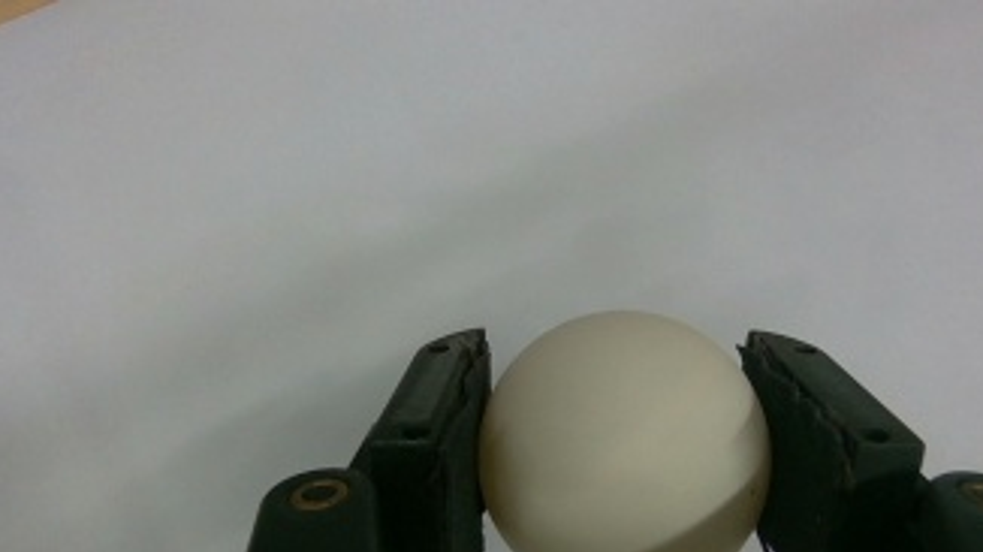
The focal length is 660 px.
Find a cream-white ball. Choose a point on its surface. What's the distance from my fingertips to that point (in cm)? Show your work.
Where the fingertips would meet: pixel (614, 399), depth ≈ 11.2 cm
Cream-white ball: pixel (625, 460), depth ≈ 8.2 cm
Ahead = object depth - fingertip depth = 8.2 - 11.2 = -3.0 cm
Right of the fingertips ≈ -0.1 cm
Down from the fingertips ≈ 0.6 cm
Total distance = √(ahead² + right² + down²) = √((-3.0)² + (-0.1)² + 0.6²) = 3.1 cm
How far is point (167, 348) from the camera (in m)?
0.185
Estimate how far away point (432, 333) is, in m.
0.189
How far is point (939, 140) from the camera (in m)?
0.211
